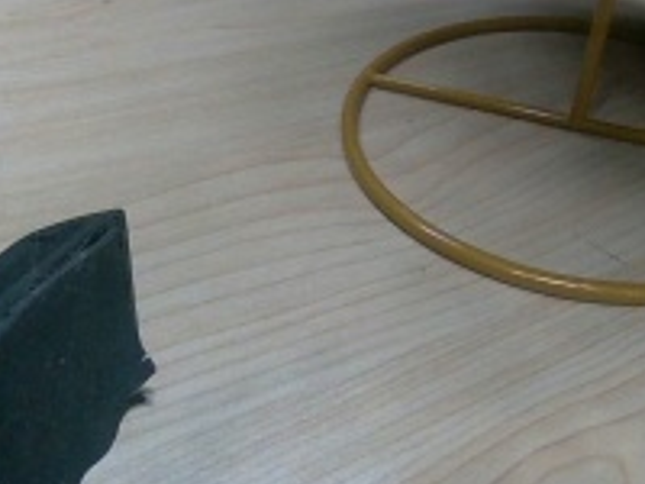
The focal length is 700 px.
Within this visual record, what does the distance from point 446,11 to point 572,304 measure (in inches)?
6.84

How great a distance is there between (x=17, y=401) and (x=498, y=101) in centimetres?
20.7

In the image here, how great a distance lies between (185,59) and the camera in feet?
0.912

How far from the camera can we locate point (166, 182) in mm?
222

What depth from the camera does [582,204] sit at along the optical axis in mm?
208

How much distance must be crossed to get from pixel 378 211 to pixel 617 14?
0.172m

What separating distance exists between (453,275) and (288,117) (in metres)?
0.092

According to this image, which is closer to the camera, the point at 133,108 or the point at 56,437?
the point at 56,437

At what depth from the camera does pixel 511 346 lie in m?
0.171

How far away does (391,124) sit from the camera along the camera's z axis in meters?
0.242

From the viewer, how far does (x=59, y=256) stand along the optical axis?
0.082 metres

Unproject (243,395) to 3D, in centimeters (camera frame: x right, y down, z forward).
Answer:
(-1.8, 3.5, 16.5)

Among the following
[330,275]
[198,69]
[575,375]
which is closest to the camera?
[575,375]

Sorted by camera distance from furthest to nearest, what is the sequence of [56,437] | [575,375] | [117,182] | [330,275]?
[117,182]
[330,275]
[575,375]
[56,437]

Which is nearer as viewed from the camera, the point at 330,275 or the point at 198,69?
the point at 330,275

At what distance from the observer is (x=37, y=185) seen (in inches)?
8.80

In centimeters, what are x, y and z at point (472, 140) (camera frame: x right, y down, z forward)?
(5.1, -3.5, 23.3)

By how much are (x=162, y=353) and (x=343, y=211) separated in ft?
0.220

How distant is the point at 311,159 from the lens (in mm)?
228

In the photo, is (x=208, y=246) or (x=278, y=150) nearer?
(x=208, y=246)

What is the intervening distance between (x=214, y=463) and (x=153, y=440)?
15mm

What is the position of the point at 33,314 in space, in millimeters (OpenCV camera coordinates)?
(-29, 7, 75)

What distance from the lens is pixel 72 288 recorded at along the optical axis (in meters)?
0.081
